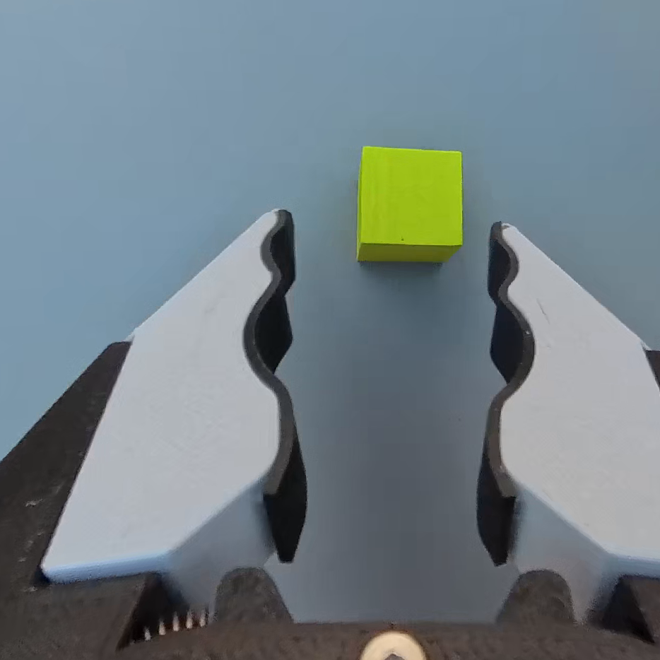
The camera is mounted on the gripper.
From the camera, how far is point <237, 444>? Along the camera's viewing axis, point <237, 444> is 8.0 cm out.
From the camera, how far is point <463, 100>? Along the camera's viewing axis, point <463, 100> is 16.8 cm out.
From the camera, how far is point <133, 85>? Along the camera's viewing axis, point <133, 85> is 16.9 cm out.
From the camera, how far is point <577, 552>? Along the camera's viewing axis, point <577, 552> is 6.4 cm out.
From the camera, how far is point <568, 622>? Along the camera's viewing axis, point <568, 622> is 5.7 cm out.
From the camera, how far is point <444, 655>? Along the camera's viewing axis, point <444, 655> is 5.3 cm out.
